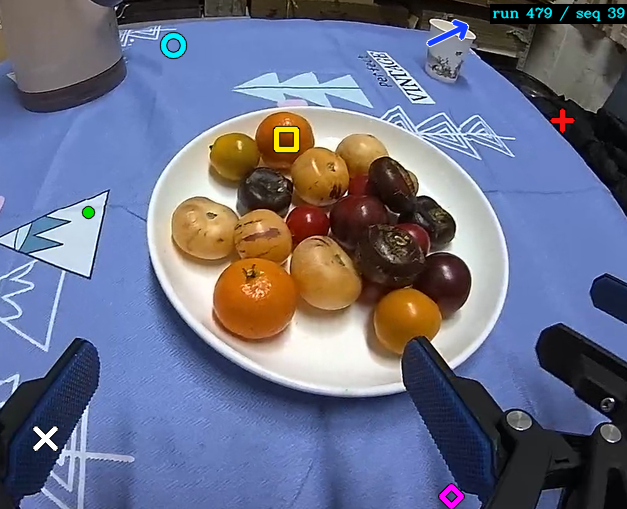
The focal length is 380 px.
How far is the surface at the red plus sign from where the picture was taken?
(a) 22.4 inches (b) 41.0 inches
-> (b)
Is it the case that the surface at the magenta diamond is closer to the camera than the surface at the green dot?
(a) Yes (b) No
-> (a)
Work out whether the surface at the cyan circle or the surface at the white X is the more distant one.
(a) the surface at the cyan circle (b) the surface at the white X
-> (a)
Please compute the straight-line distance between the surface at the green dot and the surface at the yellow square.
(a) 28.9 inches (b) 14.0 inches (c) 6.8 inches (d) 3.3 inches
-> (c)
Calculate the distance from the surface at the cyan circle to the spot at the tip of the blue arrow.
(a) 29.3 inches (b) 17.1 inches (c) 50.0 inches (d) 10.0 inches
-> (c)
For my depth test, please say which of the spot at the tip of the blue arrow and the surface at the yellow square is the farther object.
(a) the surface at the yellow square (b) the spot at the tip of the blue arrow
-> (b)
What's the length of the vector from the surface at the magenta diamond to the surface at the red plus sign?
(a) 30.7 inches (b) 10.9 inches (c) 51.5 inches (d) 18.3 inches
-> (c)
